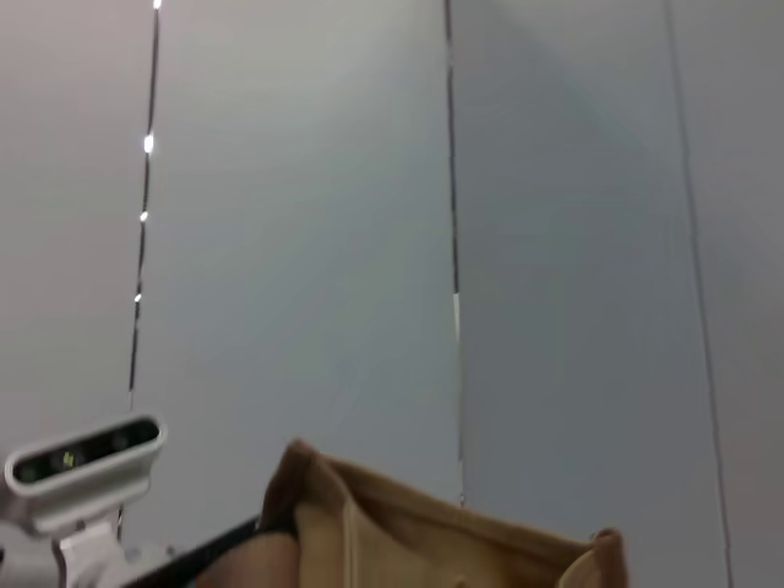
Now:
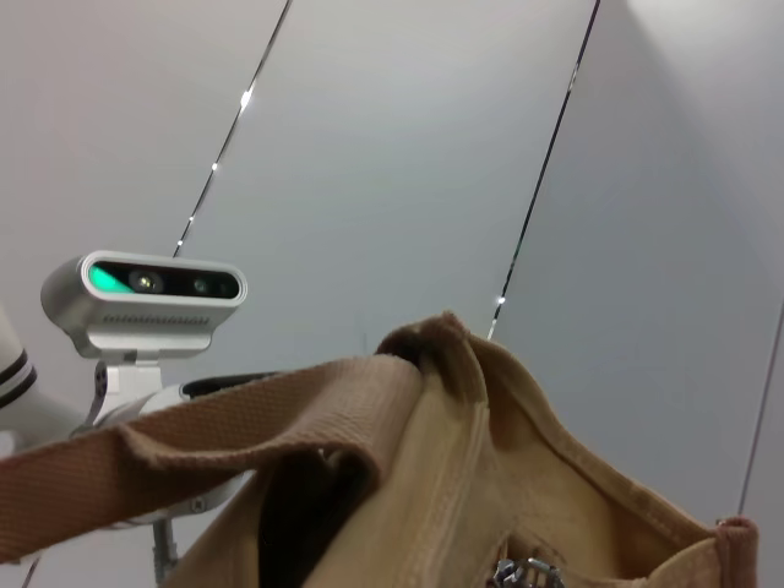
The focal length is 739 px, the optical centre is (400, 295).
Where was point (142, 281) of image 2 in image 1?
[64, 459]
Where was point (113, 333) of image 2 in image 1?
[56, 511]
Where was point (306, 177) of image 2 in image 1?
[240, 236]
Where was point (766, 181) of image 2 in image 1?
[651, 106]
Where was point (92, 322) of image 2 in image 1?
[33, 510]
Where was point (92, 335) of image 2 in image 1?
[37, 519]
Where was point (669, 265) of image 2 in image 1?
[593, 209]
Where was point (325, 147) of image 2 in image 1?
[248, 202]
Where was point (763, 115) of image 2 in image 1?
[632, 42]
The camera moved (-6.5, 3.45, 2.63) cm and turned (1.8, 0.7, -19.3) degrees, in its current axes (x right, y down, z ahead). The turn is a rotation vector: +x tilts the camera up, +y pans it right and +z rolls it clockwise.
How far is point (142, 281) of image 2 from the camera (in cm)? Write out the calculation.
Match in image 1: (64, 459)
Lens distortion: small
Corrected for the turn = (64, 459) rotated by (-1.8, -0.7, 19.3) degrees = (12, 361)
Shift in x = 12 - 142 = -130 px
Pixels from centre = 12 - 400 = -388 px
Depth = (focal length * move right - pixels from centre * move ahead) / shift = (739 * (-6.5) - (-388) * 2.63) / (-130) = (-4803.5 - (-1020.44)) / (-130) = -3783.06 / (-130) = 29.1 cm
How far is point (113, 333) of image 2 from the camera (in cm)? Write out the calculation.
Match in image 1: (56, 511)
Lens distortion: small
Corrected for the turn = (56, 511) rotated by (-1.8, -0.7, 19.3) degrees = (-14, 408)
Shift in x = -14 - 113 = -127 px
Pixels from centre = -14 - 400 = -414 px
Depth = (focal length * move right - pixels from centre * move ahead) / shift = (739 * (-6.5) - (-414) * 2.63) / (-127) = (-4803.5 - (-1088.82)) / (-127) = -3714.68 / (-127) = 29.2 cm
